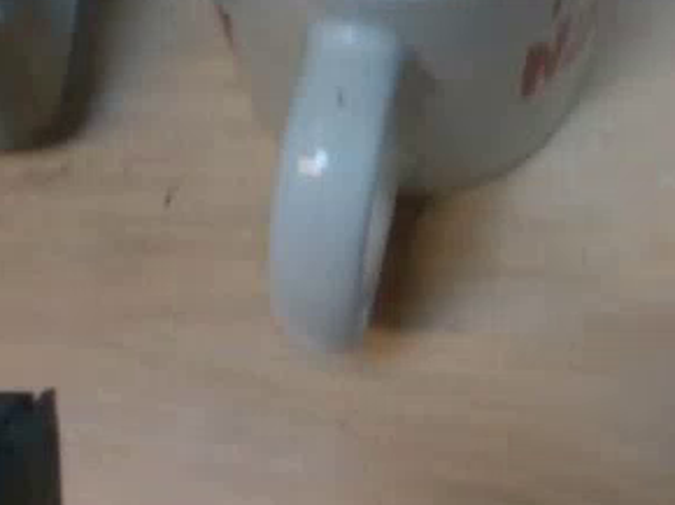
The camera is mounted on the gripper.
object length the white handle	55 millimetres
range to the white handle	226 millimetres
